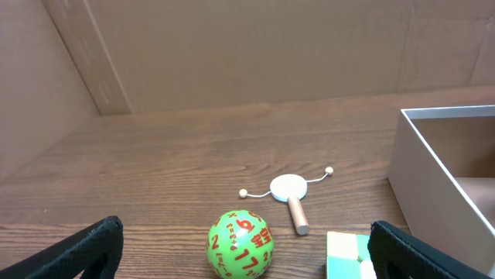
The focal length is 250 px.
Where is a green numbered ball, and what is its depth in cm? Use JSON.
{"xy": [240, 241], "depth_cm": 21.7}
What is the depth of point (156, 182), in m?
0.404
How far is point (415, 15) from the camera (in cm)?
48.4
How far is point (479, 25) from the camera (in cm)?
48.2
